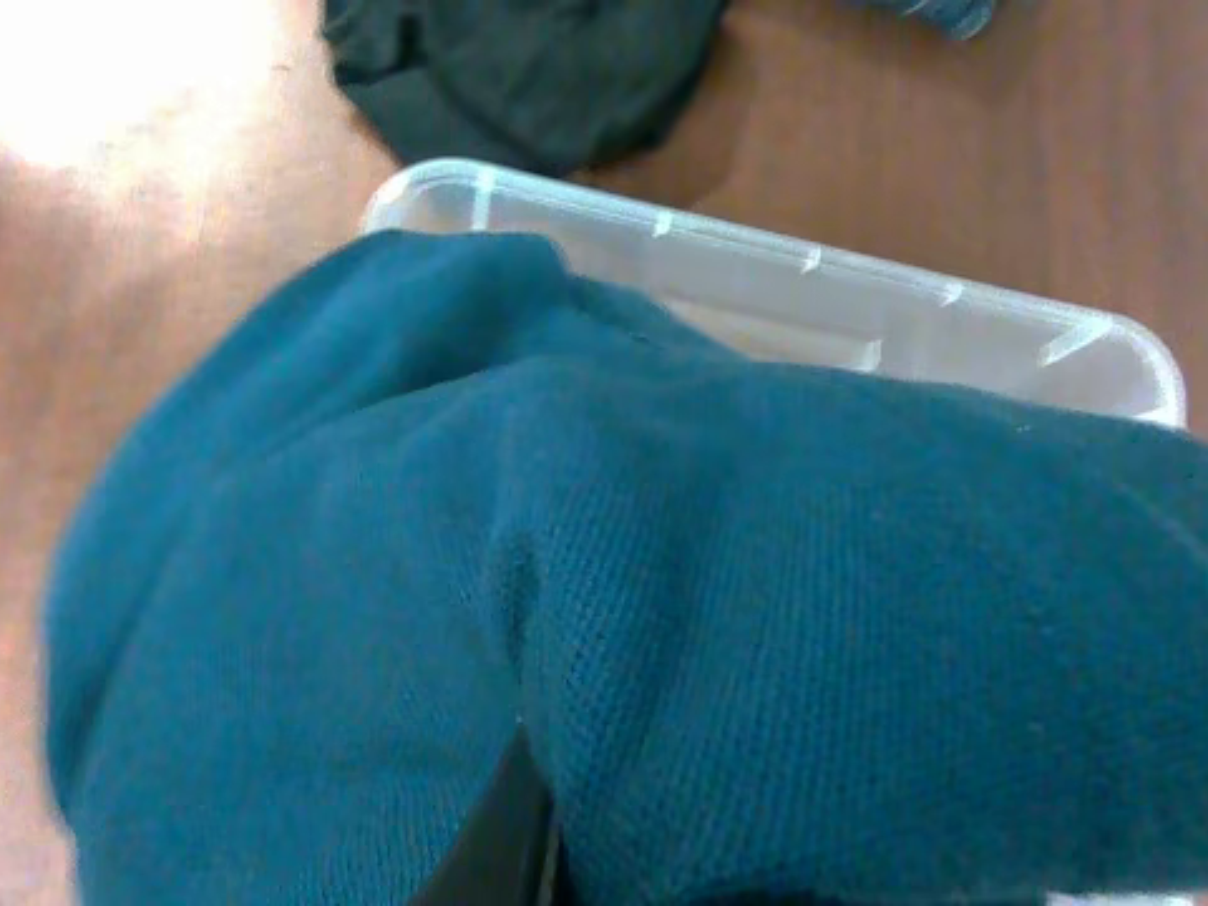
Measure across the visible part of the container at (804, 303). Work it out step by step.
Actual size ~ 28.5 cm
Opposite edges: (374, 200), (1183, 395)
Apparent size = sqrt((1183 - 374)**2 + (395 - 200)**2) = 832 px
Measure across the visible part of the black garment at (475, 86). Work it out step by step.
Actual size ~ 17.0 cm
Opposite edges: (341, 86), (693, 86)
Apparent size = 693 - 341 = 352 px
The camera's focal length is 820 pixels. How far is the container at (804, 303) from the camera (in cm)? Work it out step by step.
Distance = focal length * actual size / apparent size = 820 * 28.5 / 832 = 28.1 cm
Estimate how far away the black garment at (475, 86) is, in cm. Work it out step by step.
Distance = focal length * actual size / apparent size = 820 * 17.0 / 352 = 39.6 cm
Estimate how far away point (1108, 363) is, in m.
0.299
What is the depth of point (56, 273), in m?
0.352
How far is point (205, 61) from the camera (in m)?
0.387
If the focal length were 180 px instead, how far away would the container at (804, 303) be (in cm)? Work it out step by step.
Distance = focal length * actual size / apparent size = 180 * 28.5 / 832 = 6.2 cm
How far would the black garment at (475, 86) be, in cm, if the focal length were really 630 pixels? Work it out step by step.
Distance = focal length * actual size / apparent size = 630 * 17.0 / 352 = 30.4 cm
